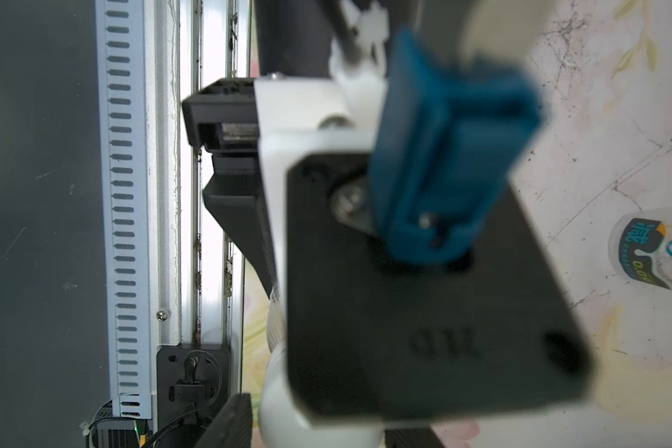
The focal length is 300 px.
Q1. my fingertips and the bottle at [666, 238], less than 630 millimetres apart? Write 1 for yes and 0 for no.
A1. 1

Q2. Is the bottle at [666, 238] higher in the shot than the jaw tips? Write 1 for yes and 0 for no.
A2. 1

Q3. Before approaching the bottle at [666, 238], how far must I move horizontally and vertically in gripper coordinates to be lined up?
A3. 297 millimetres to the right, 26 millimetres down

